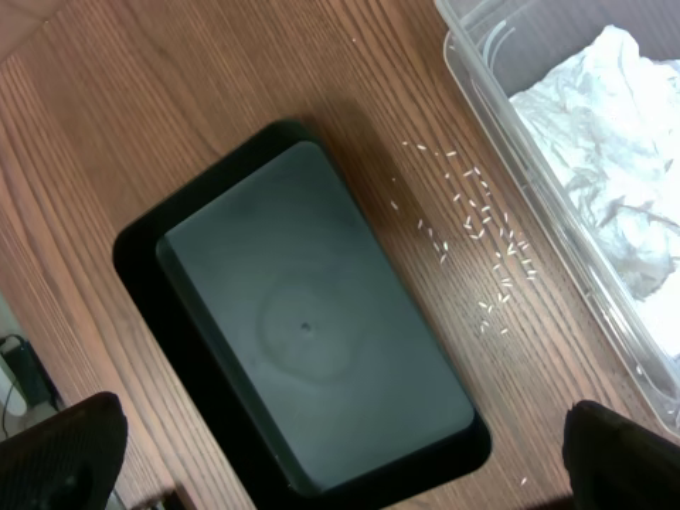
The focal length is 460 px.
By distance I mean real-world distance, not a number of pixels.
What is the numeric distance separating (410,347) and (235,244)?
0.524ft

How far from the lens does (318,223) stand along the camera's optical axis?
0.354 meters

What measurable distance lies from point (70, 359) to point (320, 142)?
31.1cm

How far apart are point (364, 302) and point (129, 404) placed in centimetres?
24.2

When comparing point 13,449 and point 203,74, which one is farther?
point 203,74

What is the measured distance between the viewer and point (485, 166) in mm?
322

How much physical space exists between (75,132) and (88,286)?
136 mm

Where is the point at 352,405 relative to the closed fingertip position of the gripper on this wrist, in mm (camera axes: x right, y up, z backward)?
(9, -85, -268)

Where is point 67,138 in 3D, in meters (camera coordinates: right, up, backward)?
(-0.238, 0.102, -0.403)

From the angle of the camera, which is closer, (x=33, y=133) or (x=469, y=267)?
(x=469, y=267)

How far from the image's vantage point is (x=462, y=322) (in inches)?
13.28

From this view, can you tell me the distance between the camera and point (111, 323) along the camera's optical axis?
41.4cm

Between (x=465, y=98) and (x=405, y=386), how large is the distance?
21.5 centimetres

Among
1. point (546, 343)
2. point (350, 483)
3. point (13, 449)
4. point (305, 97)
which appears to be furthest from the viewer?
point (350, 483)

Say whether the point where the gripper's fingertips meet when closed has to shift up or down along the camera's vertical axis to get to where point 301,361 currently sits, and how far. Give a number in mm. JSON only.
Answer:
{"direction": "down", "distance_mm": 52}

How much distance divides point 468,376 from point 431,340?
38 millimetres

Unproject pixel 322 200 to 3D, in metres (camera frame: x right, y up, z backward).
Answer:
(-0.013, 0.041, -0.351)

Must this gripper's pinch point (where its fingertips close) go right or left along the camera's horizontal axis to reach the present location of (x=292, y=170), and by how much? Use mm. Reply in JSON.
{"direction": "left", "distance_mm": 37}

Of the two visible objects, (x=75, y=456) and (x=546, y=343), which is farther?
(x=546, y=343)

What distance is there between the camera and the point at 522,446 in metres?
0.338

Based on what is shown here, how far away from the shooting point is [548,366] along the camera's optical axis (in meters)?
0.326

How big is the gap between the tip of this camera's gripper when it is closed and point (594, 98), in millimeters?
258

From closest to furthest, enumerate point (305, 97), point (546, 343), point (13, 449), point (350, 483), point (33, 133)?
point (13, 449)
point (546, 343)
point (305, 97)
point (350, 483)
point (33, 133)

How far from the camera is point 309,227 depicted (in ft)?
1.167

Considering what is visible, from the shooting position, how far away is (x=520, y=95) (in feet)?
0.954

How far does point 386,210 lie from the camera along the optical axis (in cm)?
34.2

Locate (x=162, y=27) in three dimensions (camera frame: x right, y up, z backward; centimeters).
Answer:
(-14.2, 18.2, -37.0)
